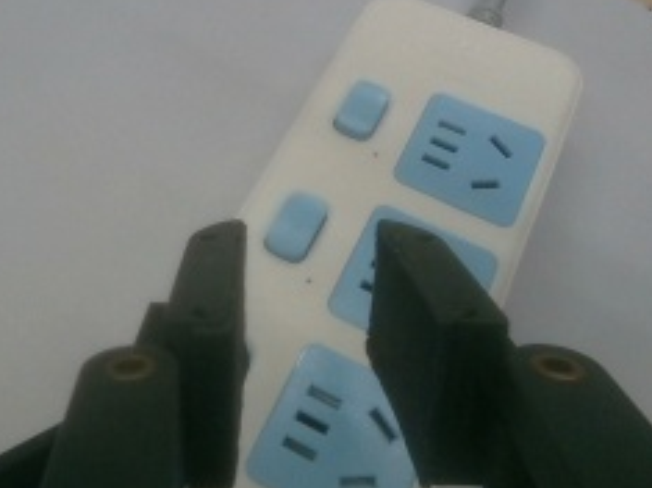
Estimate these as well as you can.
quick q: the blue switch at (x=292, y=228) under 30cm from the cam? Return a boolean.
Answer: True
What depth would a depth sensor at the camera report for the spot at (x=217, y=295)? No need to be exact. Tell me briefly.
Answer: Roughly 8cm from the viewpoint.
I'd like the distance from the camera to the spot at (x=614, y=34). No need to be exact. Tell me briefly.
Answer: 24cm from the camera.
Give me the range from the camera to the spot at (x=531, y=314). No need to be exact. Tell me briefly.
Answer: 19cm or so.
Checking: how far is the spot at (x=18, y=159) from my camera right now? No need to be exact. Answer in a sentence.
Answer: It's 19cm away.
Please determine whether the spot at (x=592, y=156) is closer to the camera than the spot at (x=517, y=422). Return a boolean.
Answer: False
